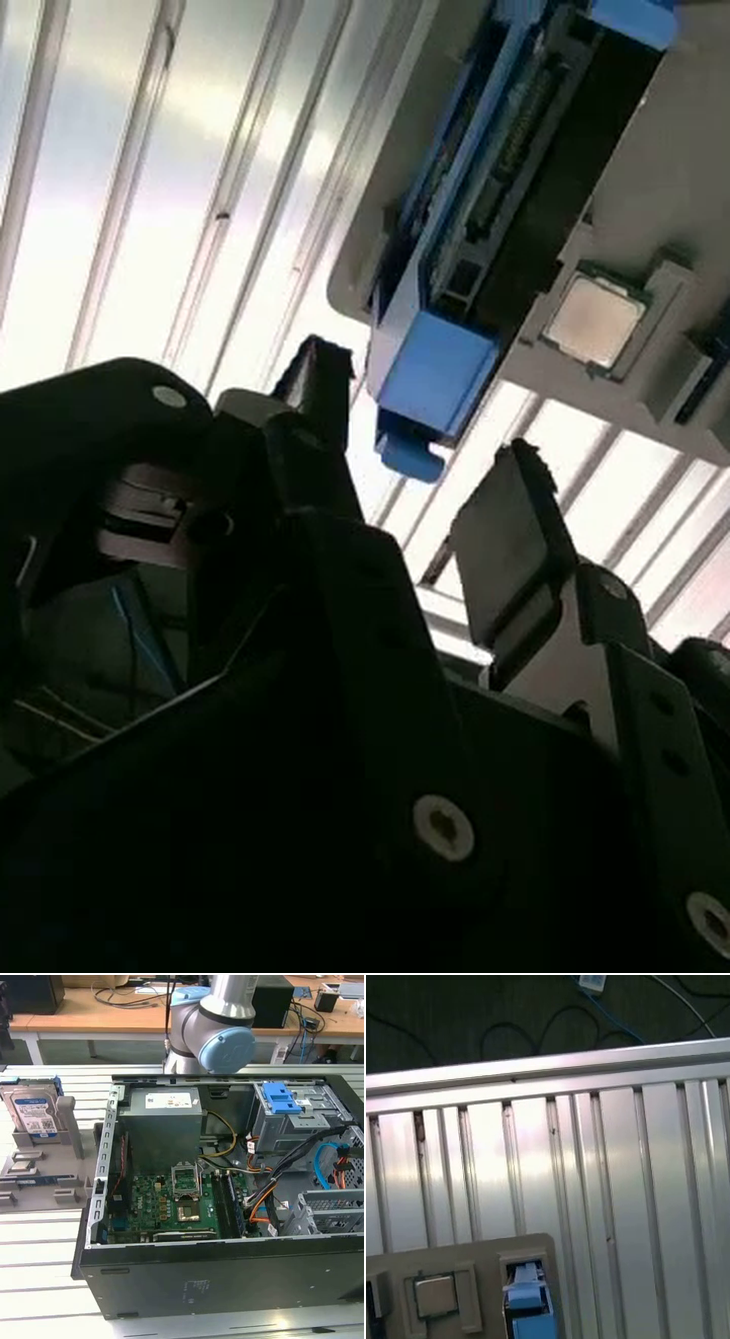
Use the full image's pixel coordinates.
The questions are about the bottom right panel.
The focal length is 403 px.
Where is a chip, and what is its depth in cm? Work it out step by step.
Pixel: (435, 1294)
Opposite edges: (433, 1276), (438, 1315)
Apparent span = √((438 − 433)² + (1315 − 1276)²) = 39 px
Real span ≈ 3.3 cm
Distance = focal length × real span / apparent span = 403 × 3.3 / 39 = 34.1 cm
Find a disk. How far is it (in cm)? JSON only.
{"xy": [534, 1338], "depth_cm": 19.9}
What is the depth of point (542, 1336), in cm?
19.9
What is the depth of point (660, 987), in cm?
120.3
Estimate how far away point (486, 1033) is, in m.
1.189
